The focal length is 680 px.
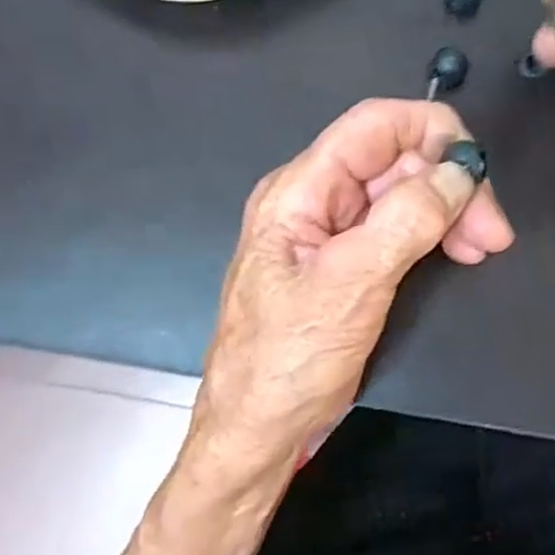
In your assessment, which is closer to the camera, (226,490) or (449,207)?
(449,207)

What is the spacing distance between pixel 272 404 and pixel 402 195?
7.5 centimetres

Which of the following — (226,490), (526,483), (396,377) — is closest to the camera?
(226,490)

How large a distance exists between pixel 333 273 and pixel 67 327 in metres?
0.628

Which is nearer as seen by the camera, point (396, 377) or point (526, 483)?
point (396, 377)

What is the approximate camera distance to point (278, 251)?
0.711 ft

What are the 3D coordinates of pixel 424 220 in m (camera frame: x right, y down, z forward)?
(0.044, -0.017, 0.202)

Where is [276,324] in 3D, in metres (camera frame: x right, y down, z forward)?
(0.000, 0.014, 0.210)

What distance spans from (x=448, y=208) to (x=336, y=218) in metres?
0.038

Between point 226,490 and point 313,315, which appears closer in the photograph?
point 313,315

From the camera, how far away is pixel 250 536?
26.2 centimetres

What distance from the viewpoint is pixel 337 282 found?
20.4 cm

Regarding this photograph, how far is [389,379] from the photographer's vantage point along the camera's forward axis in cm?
26.9

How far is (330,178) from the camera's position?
219 millimetres

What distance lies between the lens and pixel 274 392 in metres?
0.213

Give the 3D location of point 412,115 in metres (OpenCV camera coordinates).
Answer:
(0.045, -0.053, 0.219)

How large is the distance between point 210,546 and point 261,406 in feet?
0.224

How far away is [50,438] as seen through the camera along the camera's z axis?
1.160 m

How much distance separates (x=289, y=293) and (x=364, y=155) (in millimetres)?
53

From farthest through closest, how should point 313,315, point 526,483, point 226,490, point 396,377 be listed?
point 526,483
point 396,377
point 226,490
point 313,315

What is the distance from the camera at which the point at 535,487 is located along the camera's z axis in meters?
0.516

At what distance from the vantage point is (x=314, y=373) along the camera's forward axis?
0.210 metres

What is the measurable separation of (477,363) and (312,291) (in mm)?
104
